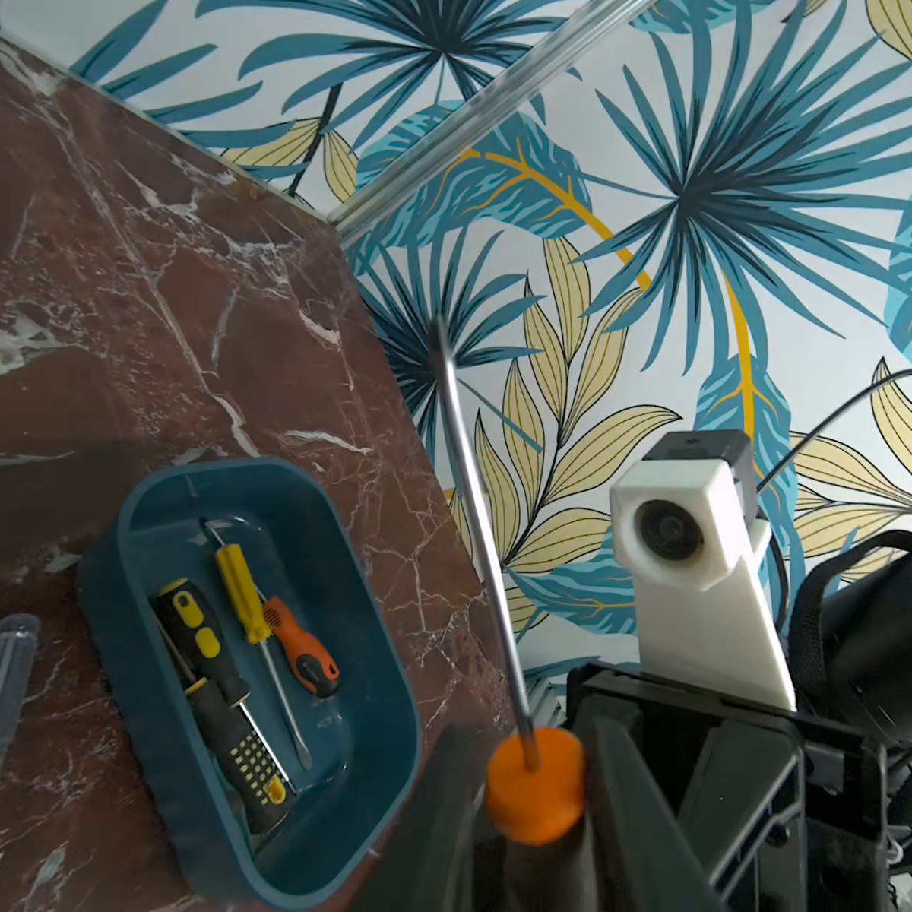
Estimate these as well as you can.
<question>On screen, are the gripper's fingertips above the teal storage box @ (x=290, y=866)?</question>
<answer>Yes.</answer>
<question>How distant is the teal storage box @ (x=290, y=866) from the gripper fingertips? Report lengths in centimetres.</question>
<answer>That's about 32.2 cm.</answer>
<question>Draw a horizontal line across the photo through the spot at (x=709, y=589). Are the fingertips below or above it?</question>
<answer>The fingertips appear below the spot at (x=709, y=589) in the photo.</answer>
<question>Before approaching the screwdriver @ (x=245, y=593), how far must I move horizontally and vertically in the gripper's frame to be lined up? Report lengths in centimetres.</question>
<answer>Move 20.3 cm left and 15.9 cm down.</answer>
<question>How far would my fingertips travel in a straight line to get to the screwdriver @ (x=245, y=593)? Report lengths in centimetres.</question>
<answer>The gap is 33.9 cm.</answer>
